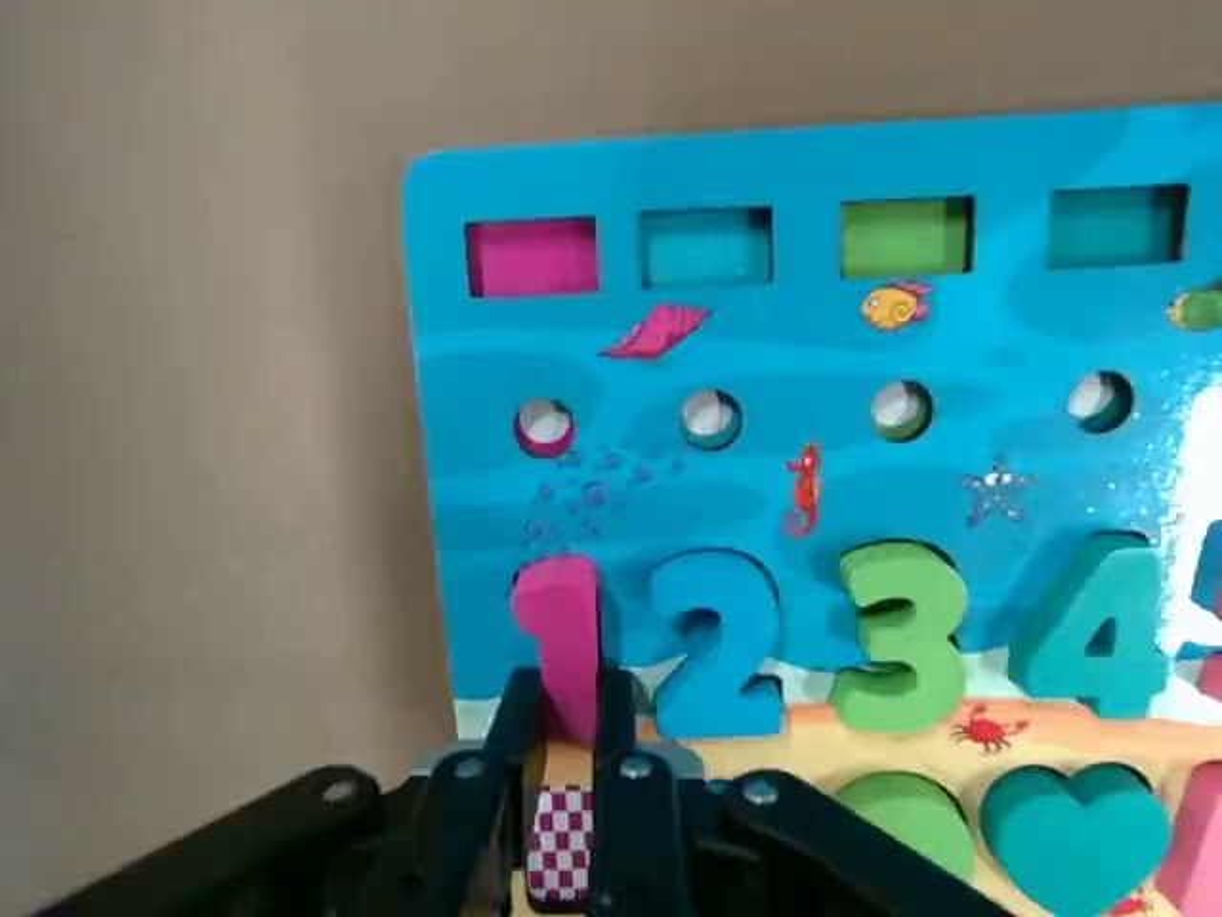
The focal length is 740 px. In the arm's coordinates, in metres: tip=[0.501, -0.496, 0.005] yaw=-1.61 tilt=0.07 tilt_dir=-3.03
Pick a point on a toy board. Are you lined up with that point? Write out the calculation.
Toy board: pixel (825, 425)
Where the gripper would land: (575, 709)
Gap right in the picture ≈ 0.050 m
Gap up in the picture ≈ 0.060 m
Picture right, in the arm's axes = (cos(yaw), sin(yaw)) = (cos(-1.61), sin(-1.61)) = (-0.039, -0.999)
Picture up, in the arm's axes = (-sin(yaw), cos(yaw)) = (0.999, -0.039)
Move = gap right × picture right + gap up × picture up = 0.050 × (-0.039, -0.999) + 0.060 × (0.999, -0.039) = (0.058, -0.052) m
Target = tip + move = (0.501, -0.496) + (0.058, -0.052) = (0.559, -0.548) m
Length of the move = √(0.058² + (-0.052)²) = 0.078 m
Lined up (within 0.02 m)? 0.078 ≥ 0.02, so no
